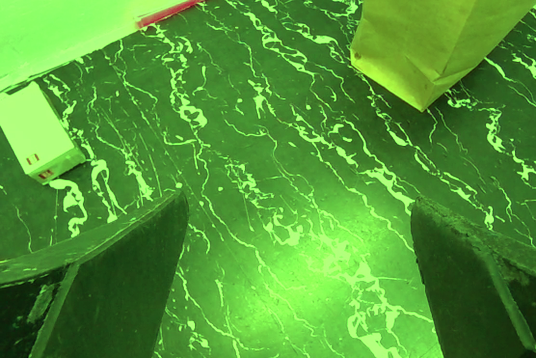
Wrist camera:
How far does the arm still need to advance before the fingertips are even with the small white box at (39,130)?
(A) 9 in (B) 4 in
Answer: A
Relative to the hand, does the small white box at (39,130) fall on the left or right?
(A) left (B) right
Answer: A
